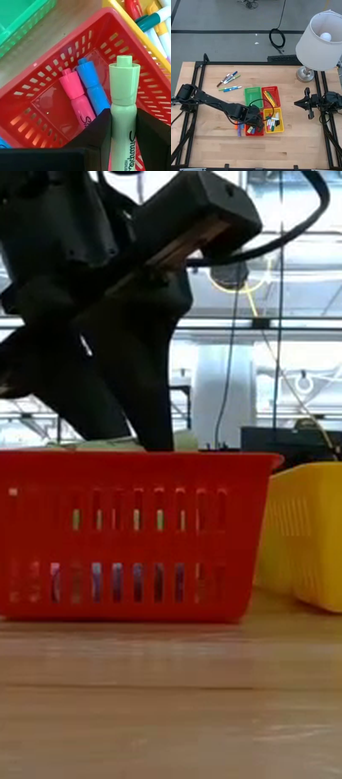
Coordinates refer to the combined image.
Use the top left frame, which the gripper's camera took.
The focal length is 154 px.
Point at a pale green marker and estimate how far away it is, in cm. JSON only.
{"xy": [123, 109], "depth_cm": 8.4}
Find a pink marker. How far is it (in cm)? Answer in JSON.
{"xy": [73, 92], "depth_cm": 14.7}
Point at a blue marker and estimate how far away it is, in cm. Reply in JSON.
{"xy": [91, 88], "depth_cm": 14.9}
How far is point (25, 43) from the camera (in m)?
0.149
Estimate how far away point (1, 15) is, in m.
0.141
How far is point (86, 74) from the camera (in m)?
0.146
